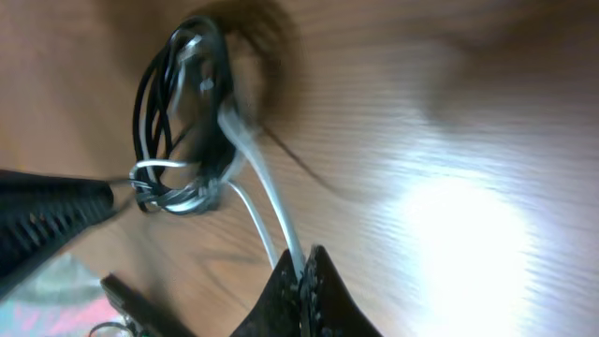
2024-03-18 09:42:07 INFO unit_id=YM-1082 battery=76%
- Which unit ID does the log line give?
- The log line gives the unit ID as YM-1082.
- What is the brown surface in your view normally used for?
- It looks like a tabletop, which is normally used for putting things on.
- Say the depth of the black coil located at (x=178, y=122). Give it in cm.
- Roughly 22.6 cm.
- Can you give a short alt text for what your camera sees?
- A blurry close-up of dark gripper tips near a looped black cord and pale strands on a shiny brown surface.
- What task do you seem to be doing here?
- You seem to be handling or reaching for a looped, cord-like bundle.
